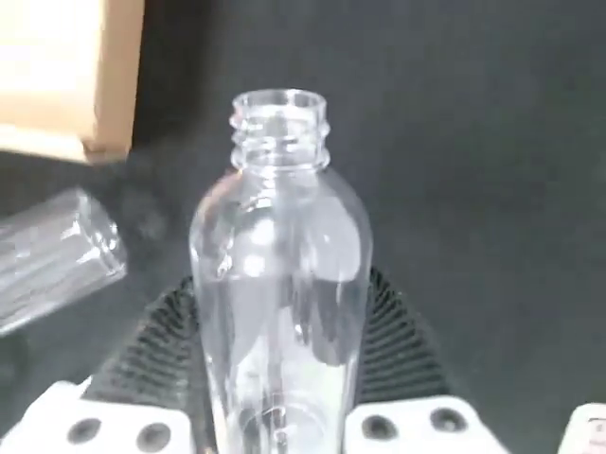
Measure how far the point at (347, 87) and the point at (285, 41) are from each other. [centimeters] 3.4 cm
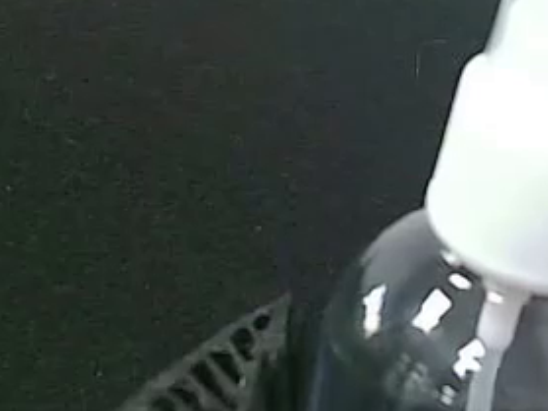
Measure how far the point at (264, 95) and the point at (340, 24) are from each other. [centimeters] 5.7 cm
